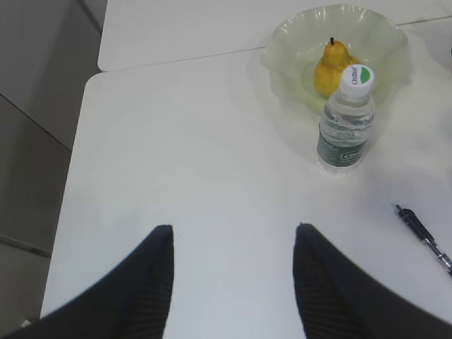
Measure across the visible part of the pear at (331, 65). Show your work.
Actual size ~ 7.1 cm
Edge pixels: (314, 85), (347, 48)
Size in pixels = sqrt((347 - 314)**2 + (85 - 48)**2) = 50 px
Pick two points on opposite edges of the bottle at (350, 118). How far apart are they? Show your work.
Actual size ~ 5.5 cm
Edge pixels: (323, 111), (371, 124)
Size in pixels = sqrt((371 - 323)**2 + (124 - 111)**2) = 50 px
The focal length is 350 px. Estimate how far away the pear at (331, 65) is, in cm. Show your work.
Distance = focal length * actual size / size in pixels = 350 * 7.1 / 50 = 49.7 cm
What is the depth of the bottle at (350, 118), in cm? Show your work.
Distance = focal length * actual size / size in pixels = 350 * 5.5 / 50 = 38.5 cm
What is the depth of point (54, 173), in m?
1.196
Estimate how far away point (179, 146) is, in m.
0.562
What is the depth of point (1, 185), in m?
0.946
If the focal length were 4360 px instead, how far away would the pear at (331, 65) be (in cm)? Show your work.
Distance = focal length * actual size / size in pixels = 4360 * 7.1 / 50 = 619.1 cm
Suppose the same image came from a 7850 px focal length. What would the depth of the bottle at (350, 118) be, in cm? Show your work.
Distance = focal length * actual size / size in pixels = 7850 * 5.5 / 50 = 863.5 cm
